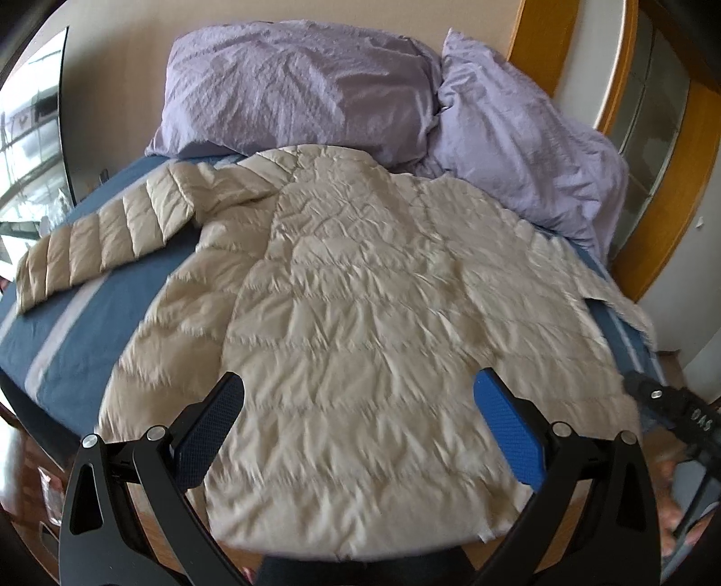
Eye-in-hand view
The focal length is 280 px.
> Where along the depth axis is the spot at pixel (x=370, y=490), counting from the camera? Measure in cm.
around 12.8 centimeters
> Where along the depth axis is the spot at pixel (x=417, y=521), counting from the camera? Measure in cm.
around 11.6 centimeters
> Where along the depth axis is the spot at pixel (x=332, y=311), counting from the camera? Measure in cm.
around 21.3 centimeters
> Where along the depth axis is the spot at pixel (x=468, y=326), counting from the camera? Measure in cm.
around 22.9 centimeters
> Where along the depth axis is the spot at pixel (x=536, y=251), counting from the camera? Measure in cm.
around 40.5 centimeters
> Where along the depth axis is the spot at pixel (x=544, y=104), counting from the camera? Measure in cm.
around 40.1 centimeters
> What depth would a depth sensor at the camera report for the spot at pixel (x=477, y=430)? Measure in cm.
around 15.9 centimeters
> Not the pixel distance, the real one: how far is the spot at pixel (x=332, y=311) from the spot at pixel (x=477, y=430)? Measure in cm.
around 13.9 centimeters
